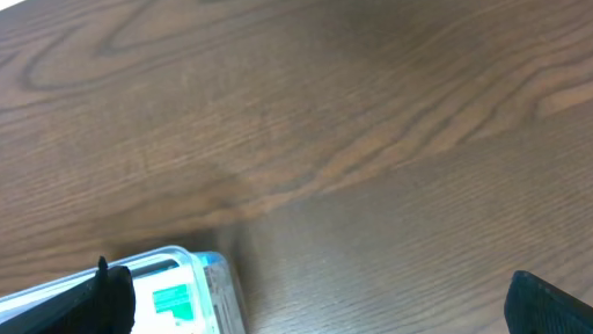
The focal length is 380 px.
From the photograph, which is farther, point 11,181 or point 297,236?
point 11,181

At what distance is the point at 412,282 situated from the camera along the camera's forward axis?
344 millimetres

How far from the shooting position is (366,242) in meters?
0.357

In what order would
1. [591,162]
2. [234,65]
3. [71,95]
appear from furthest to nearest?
1. [71,95]
2. [234,65]
3. [591,162]

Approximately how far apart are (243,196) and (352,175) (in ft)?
0.369

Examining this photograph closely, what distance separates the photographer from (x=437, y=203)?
1.143 ft

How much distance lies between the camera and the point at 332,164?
0.373 metres

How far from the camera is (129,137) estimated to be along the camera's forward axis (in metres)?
0.422

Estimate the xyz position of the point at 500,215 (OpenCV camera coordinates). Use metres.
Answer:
(0.189, 0.044, 0.336)

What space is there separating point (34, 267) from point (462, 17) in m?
0.524

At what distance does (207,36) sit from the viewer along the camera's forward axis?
0.420m

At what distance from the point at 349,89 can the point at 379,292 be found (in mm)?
200

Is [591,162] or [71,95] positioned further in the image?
[71,95]

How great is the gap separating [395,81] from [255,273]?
0.774ft

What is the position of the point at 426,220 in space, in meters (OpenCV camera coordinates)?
(0.123, 0.051, 0.349)

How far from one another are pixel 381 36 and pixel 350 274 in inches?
9.45

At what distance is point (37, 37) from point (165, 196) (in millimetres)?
260

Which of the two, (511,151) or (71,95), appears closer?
(511,151)

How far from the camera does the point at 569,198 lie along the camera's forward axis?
0.325 m

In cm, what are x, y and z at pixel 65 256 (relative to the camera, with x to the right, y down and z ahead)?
(-24.8, 9.6, 41.9)

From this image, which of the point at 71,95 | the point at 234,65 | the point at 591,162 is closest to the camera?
the point at 591,162

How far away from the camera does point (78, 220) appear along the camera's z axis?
1.383 ft

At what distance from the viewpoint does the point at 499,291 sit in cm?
32.8
